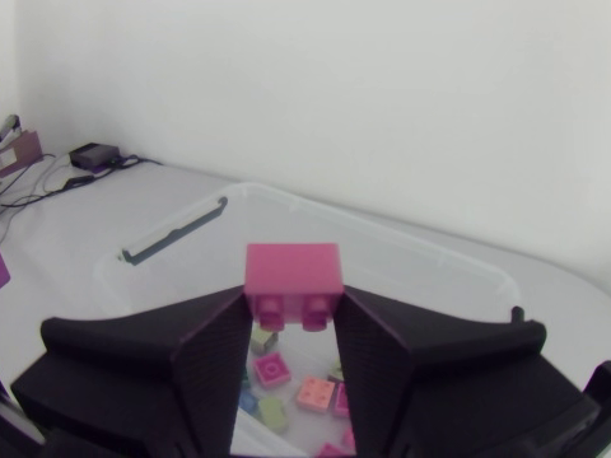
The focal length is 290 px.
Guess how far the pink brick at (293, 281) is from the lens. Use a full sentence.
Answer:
The scene depth at the pink brick at (293, 281) is 96 millimeters.
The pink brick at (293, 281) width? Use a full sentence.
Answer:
From the image, the width of the pink brick at (293, 281) is estimated at 33 millimeters.
